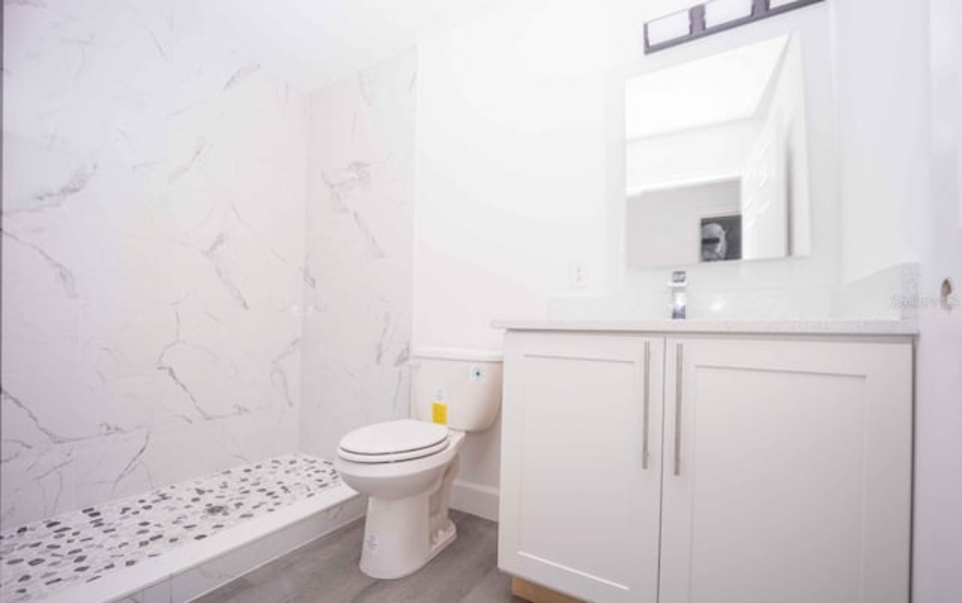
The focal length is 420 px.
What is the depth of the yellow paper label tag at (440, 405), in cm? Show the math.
Edges: (439, 389), (439, 424)
Actual span ≈ 14.4 cm
Apparent span = 424 - 389 = 35 px
Distance from the camera = focal length × actual span / apparent span = 420 × 14.4 / 35 = 172.8 cm
